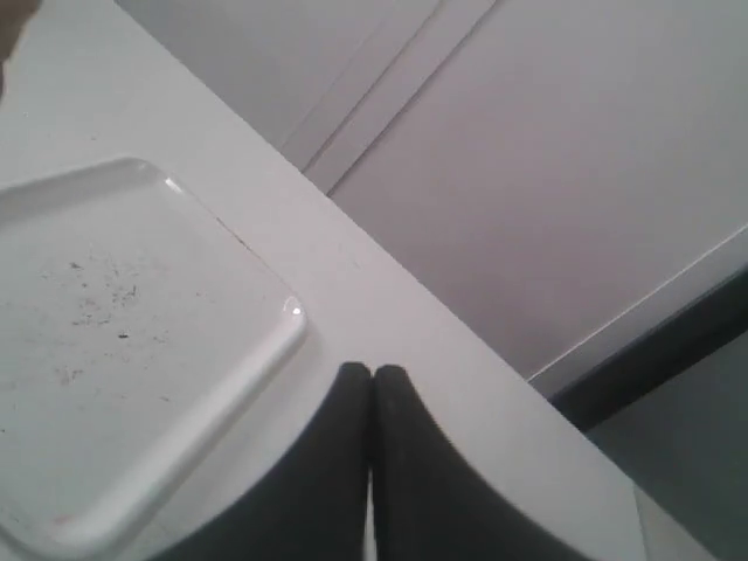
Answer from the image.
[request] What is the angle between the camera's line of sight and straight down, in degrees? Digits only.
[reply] 62
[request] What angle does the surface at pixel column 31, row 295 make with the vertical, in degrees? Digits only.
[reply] 88
